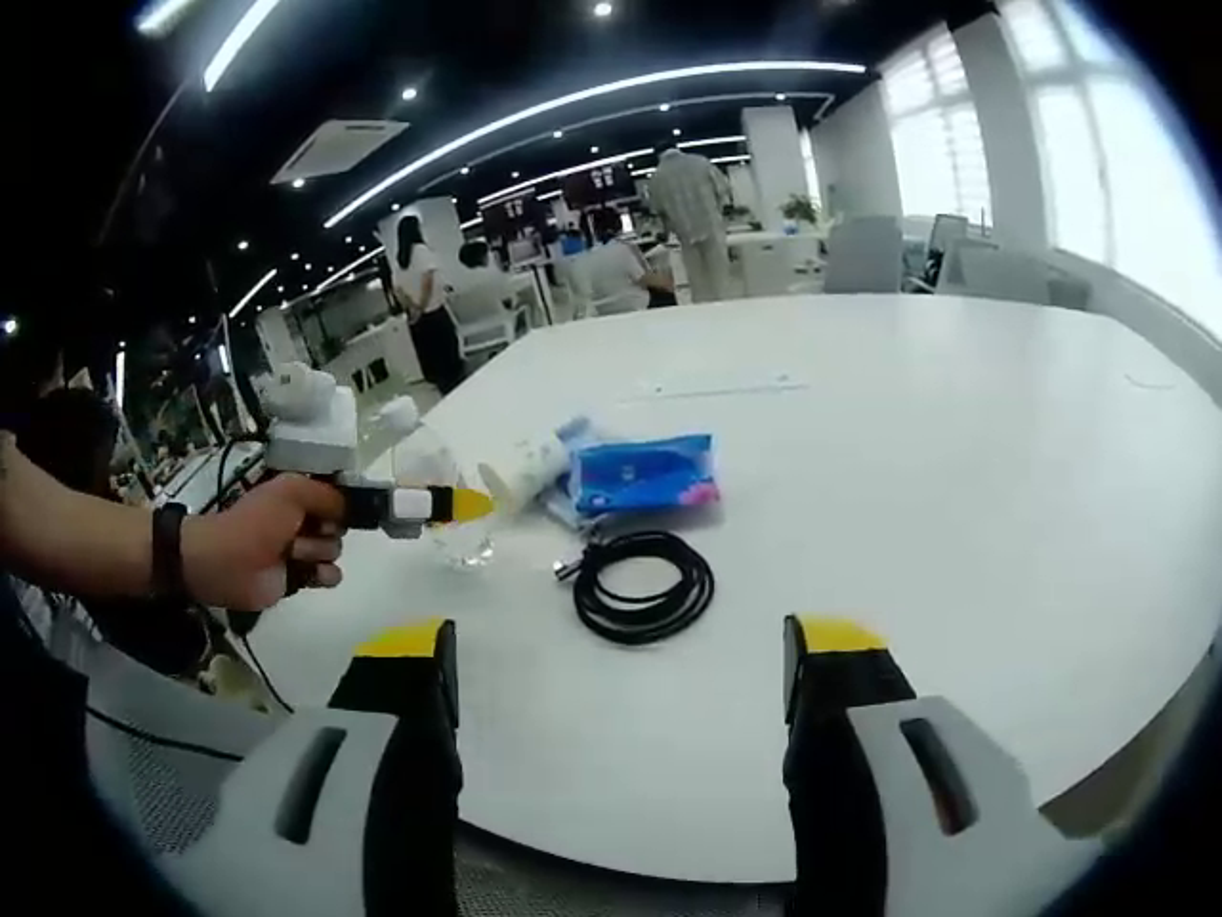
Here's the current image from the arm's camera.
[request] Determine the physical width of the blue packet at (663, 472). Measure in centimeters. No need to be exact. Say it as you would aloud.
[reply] seven centimetres
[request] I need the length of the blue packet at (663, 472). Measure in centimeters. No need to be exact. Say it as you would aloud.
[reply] thirteen centimetres
